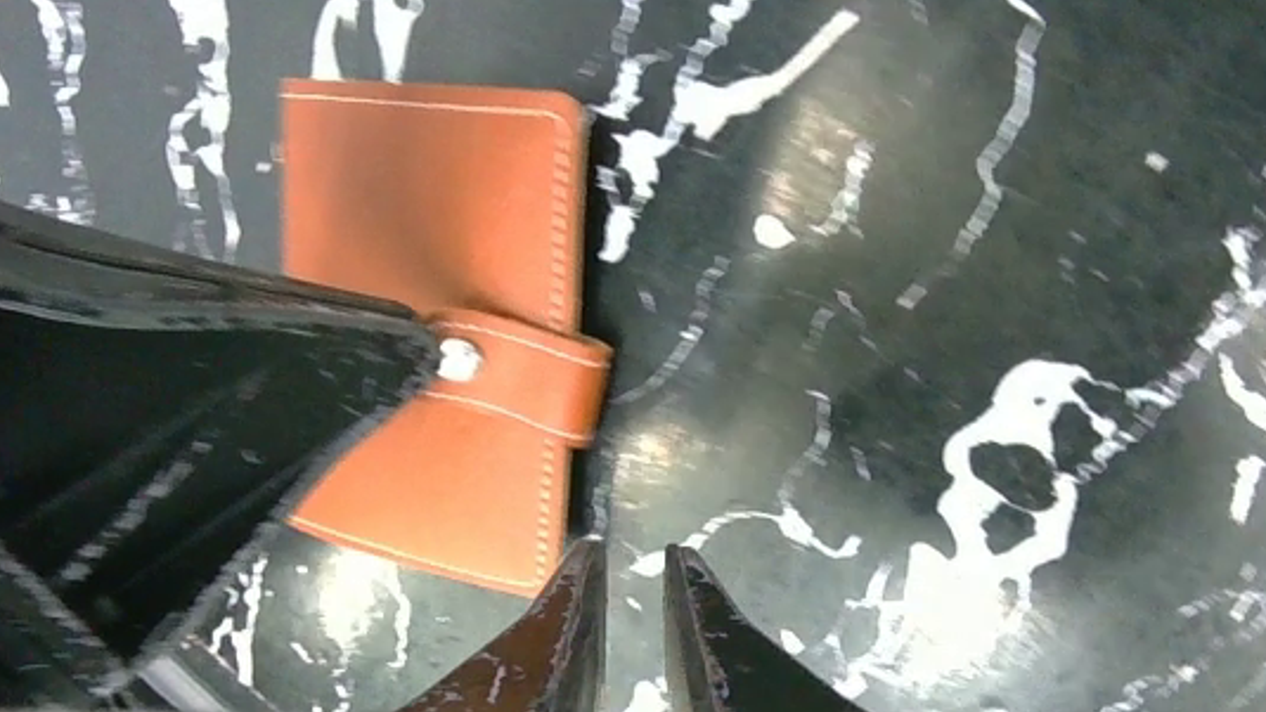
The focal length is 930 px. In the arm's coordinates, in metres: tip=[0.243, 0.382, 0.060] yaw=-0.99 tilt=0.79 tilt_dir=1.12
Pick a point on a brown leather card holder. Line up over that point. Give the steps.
Brown leather card holder: at (431, 195)
Spot straight below the gripper: (747, 503)
Error right in the image ~ -0.061 m
Error up in the image ~ 0.063 m
Image right, in the arm's axes = (cos(yaw), sin(yaw)) = (cos(-0.99), sin(-0.99)) = (0.549, -0.836)
Image up, in the arm's axes = (-sin(yaw), cos(yaw)) = (0.836, 0.549)
Move = error right * image right + error up * image up = -0.061 * (0.549, -0.836) + 0.063 * (0.836, 0.549) = (0.019, 0.086) m
Target = tip + move = (0.243, 0.382) + (0.019, 0.086) = (0.262, 0.468) m
Distance to move = sqrt(0.019**2 + 0.086**2) = 0.088 m
Lined up before the move (within 0.02 m)? 0.088 >= 0.02, so no
